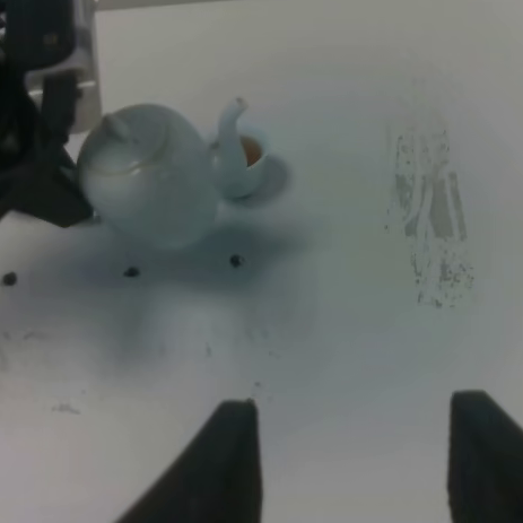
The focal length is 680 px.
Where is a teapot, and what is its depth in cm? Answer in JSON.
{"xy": [154, 181], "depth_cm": 34.0}
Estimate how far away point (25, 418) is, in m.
0.403
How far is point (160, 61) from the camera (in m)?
0.638
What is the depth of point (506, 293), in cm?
43.2
